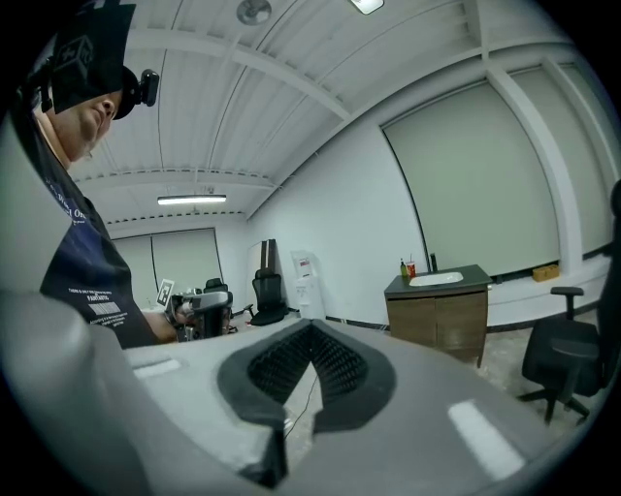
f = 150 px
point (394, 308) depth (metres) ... 0.99
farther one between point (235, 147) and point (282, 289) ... point (282, 289)
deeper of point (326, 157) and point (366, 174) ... point (326, 157)
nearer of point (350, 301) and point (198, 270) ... point (350, 301)
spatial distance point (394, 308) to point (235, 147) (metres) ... 2.45
